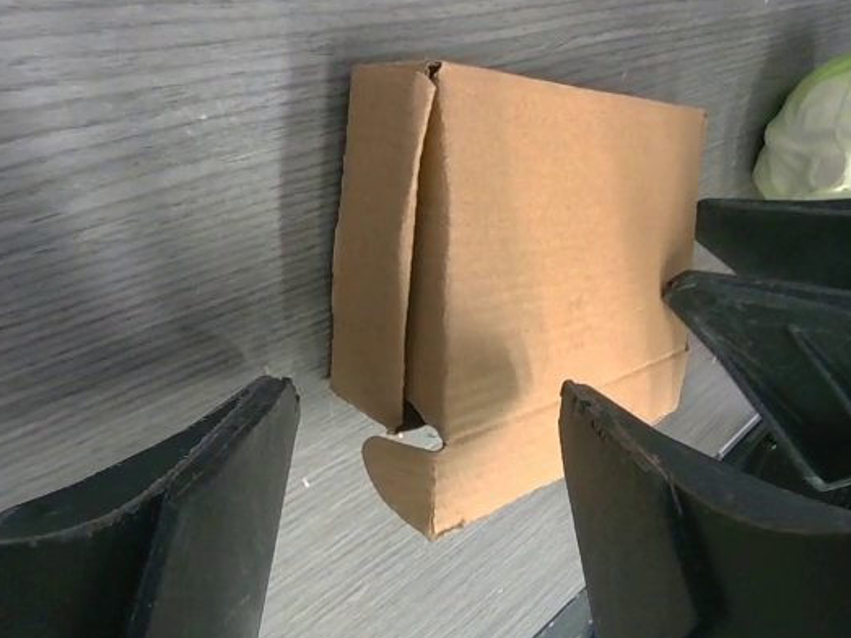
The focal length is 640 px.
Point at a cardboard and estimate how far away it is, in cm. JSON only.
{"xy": [514, 227], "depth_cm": 14.9}
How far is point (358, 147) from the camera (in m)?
0.14
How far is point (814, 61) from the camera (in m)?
0.34
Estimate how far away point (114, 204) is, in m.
0.12
